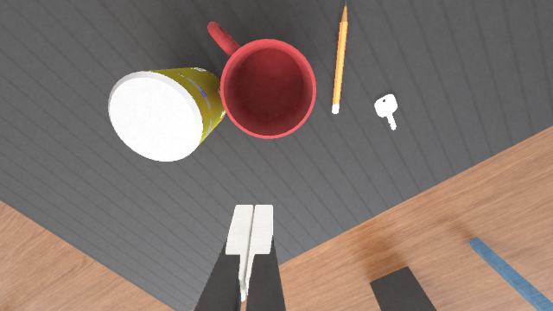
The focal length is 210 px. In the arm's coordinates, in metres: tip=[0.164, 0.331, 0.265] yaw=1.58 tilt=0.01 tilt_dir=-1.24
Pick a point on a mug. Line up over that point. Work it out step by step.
Mug: pixel (264, 85)
Where the gripper would land: (267, 121)
Gap right in the image: about -0.003 m
Gap up in the image: about 0.045 m
Image right, in the arm's axes = (cos(yaw), sin(yaw)) = (cos(1.58), sin(1.58)) = (-0.009, 1.000)
Image up, in the arm's axes = (-sin(yaw), cos(yaw)) = (-1.000, -0.009)
Move = gap right * image right + gap up * image up = -0.003 * (-0.009, 1.000) + 0.045 * (-1.000, -0.009) = (-0.045, -0.003) m
Target = tip + move = (0.164, 0.331) + (-0.045, -0.003) = (0.119, 0.328) m
Distance to move = sqrt((-0.045)^2 + (-0.003)^2) = 0.045 m
Lined up already (within 0.02 m)? 0.045 >= 0.02, so no
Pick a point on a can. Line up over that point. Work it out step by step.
Can: pixel (166, 111)
Where the gripper would land: (267, 121)
Gap right in the image: about -0.074 m
Gap up in the image: about 0.038 m
Image right, in the arm's axes = (cos(yaw), sin(yaw)) = (cos(1.58), sin(1.58)) = (-0.009, 1.000)
Image up, in the arm's axes = (-sin(yaw), cos(yaw)) = (-1.000, -0.009)
Move = gap right * image right + gap up * image up = -0.074 * (-0.009, 1.000) + 0.038 * (-1.000, -0.009) = (-0.037, -0.074) m
Target = tip + move = (0.164, 0.331) + (-0.037, -0.074) = (0.127, 0.257) m
Distance to move = sqrt((-0.037)^2 + (-0.074)^2) = 0.083 m
Lined up already (within 0.02 m)? 0.083 >= 0.02, so no
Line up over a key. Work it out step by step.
Key: pixel (386, 108)
Where the gripper would land: (267, 121)
Gap right in the image: about 0.155 m
Gap up in the image: about 0.019 m
Image right, in the arm's axes = (cos(yaw), sin(yaw)) = (cos(1.58), sin(1.58)) = (-0.009, 1.000)
Image up, in the arm's axes = (-sin(yaw), cos(yaw)) = (-1.000, -0.009)
Move = gap right * image right + gap up * image up = 0.155 * (-0.009, 1.000) + 0.019 * (-1.000, -0.009) = (-0.020, 0.155) m
Target = tip + move = (0.164, 0.331) + (-0.020, 0.155) = (0.144, 0.486) m
Distance to move = sqrt((-0.020)^2 + 0.155^2) = 0.156 m
Lined up already (within 0.02 m)? 0.156 >= 0.02, so no
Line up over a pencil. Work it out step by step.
Pencil: pixel (340, 60)
Where the gripper would land: (267, 121)
Gap right in the image: about 0.086 m
Gap up in the image: about 0.074 m
Image right, in the arm's axes = (cos(yaw), sin(yaw)) = (cos(1.58), sin(1.58)) = (-0.009, 1.000)
Image up, in the arm's axes = (-sin(yaw), cos(yaw)) = (-1.000, -0.009)
Move = gap right * image right + gap up * image up = 0.086 * (-0.009, 1.000) + 0.074 * (-1.000, -0.009) = (-0.075, 0.085) m
Target = tip + move = (0.164, 0.331) + (-0.075, 0.085) = (0.089, 0.416) m
Distance to move = sqrt((-0.075)^2 + 0.085^2) = 0.113 m
Lined up already (within 0.02 m)? 0.113 >= 0.02, so no
